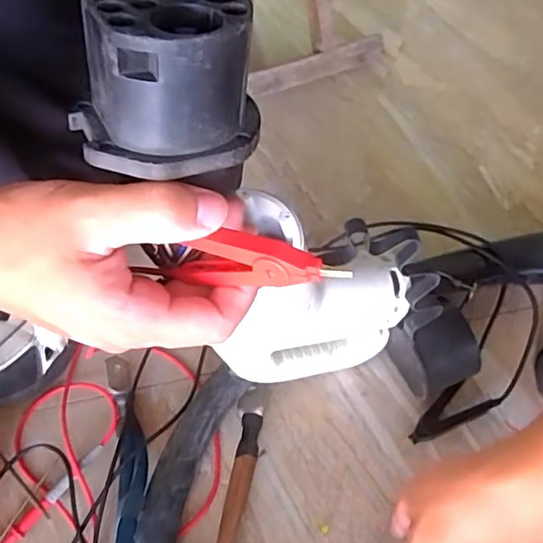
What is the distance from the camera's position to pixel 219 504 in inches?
17.77

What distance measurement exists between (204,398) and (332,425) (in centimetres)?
11.3

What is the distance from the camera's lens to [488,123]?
2.263 ft

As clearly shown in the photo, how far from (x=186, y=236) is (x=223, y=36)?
7.4 centimetres

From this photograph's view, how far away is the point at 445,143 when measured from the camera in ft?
2.179

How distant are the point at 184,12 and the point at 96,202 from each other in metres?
0.076

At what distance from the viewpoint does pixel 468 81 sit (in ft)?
2.396

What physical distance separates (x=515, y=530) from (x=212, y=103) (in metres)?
0.259

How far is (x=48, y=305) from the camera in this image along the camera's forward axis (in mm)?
230

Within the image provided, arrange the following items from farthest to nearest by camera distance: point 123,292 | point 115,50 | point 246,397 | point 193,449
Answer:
point 246,397
point 193,449
point 123,292
point 115,50

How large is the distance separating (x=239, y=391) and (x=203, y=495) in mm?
87

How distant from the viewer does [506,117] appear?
2.294 ft

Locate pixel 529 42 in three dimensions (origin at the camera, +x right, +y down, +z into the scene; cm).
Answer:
(31.9, -28.4, 78.0)

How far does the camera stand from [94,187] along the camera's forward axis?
0.745 feet

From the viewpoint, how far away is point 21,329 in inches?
17.95

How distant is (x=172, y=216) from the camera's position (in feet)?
0.739

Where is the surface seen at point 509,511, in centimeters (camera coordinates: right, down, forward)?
(11.9, 12.1, 29.9)

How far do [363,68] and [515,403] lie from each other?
0.424 metres

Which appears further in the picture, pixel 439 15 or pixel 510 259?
pixel 439 15

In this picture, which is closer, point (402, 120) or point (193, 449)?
point (193, 449)

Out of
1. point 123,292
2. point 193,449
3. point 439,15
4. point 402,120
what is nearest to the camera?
point 123,292

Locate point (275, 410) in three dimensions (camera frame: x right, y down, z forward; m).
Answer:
(0.003, 0.119, 0.494)
